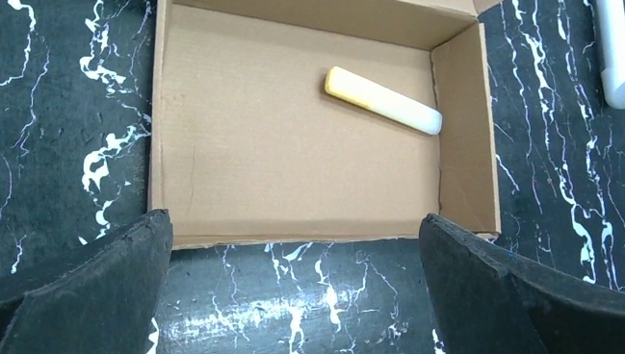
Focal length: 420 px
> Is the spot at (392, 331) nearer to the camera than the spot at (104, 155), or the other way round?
Should be the spot at (104, 155).
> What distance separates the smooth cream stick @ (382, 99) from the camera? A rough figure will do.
355 mm from the camera.
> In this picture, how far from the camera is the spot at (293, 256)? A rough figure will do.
I'd say 326 mm.
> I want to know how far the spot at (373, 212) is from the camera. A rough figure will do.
I'd estimate 358 mm.
